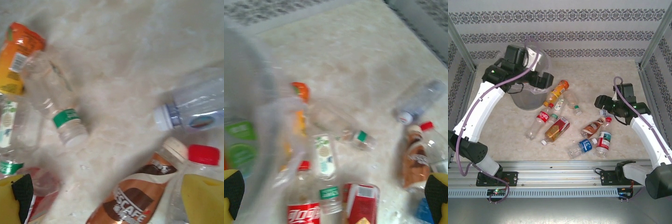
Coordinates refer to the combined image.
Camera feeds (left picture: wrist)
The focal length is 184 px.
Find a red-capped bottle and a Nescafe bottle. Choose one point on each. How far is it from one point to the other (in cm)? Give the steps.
Red-capped bottle: at (203, 155), depth ≈ 19.5 cm
Nescafe bottle: at (138, 196), depth ≈ 20.9 cm
Difference across the image ≈ 8.4 cm
Depth difference = 20.9 - 19.5 = 1.4 cm
Total distance = √(difference across the image² + depth difference²) = √(8.4² + 1.4²) = 8.5 cm
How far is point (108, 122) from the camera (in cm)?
29.1
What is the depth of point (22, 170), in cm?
28.8
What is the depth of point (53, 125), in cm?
33.3
